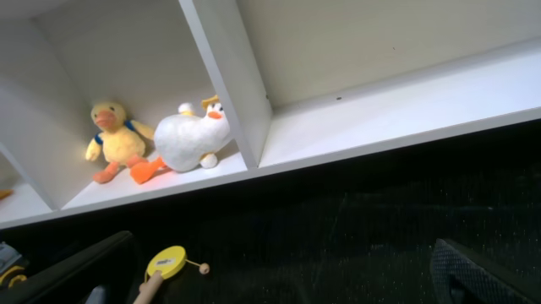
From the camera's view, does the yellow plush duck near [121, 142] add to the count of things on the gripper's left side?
yes
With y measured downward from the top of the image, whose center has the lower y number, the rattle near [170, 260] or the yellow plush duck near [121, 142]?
the yellow plush duck
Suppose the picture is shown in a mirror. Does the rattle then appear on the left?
no
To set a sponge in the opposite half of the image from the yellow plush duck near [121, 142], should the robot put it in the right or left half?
right
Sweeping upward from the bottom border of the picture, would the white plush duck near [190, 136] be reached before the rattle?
no
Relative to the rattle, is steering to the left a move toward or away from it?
toward
